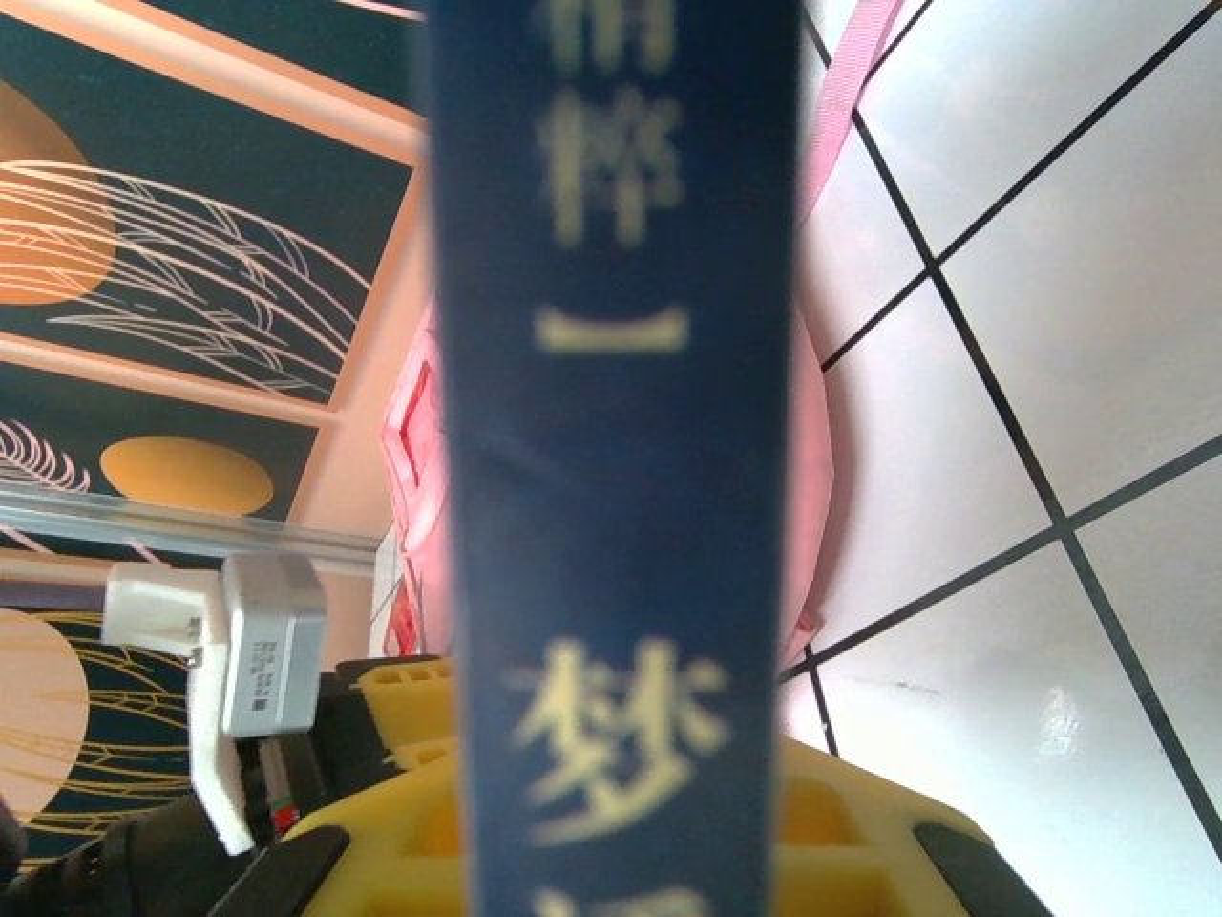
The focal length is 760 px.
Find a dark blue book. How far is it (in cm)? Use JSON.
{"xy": [613, 134], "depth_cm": 4.2}
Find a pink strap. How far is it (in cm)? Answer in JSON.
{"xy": [867, 46], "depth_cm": 30.1}
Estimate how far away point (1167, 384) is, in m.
0.18
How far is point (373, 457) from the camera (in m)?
0.86
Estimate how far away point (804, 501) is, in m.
0.27
